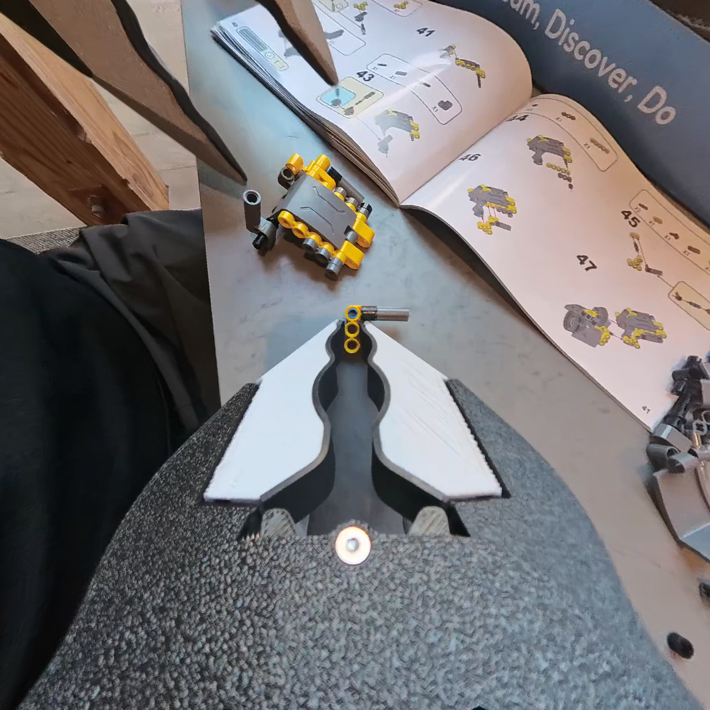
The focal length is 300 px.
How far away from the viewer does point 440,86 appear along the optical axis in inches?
7.10

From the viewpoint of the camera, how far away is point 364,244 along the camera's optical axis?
0.551 ft

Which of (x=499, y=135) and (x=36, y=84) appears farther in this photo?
(x=36, y=84)

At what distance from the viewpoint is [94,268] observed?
258mm

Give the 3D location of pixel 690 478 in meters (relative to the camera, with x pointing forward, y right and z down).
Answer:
(0.142, 0.161, 0.059)

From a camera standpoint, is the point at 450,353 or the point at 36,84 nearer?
the point at 450,353

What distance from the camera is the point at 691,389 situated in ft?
0.499

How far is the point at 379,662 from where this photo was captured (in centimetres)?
4.0

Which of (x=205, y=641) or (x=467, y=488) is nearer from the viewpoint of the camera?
(x=205, y=641)

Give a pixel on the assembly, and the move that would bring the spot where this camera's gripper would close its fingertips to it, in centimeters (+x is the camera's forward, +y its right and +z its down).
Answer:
[318, 219], offset (-0.2, -1.8, -5.5)

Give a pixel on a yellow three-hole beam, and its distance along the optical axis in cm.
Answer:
(352,338), 14.6 cm

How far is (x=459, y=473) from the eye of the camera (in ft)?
0.224

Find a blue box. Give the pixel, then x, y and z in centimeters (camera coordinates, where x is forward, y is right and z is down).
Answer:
[614, 57], at (16.8, 14.6, -16.7)

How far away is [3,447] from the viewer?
13.5 cm

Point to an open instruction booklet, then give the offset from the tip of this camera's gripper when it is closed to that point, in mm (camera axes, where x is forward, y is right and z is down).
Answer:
(499, 173), offset (18, 83, -90)

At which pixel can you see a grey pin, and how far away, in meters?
(386, 314), 0.147 meters

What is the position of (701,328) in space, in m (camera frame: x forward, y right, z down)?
(0.166, 0.193, -0.015)

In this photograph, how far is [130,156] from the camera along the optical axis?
0.770 metres

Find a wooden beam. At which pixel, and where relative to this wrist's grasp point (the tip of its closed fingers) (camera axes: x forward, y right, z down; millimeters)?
(57, 115), offset (424, -575, -450)

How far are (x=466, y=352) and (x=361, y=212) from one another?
0.315ft

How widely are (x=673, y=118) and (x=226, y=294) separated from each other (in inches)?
10.44

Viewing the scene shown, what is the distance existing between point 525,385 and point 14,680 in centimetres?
27.3

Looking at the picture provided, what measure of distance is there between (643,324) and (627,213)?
70 millimetres
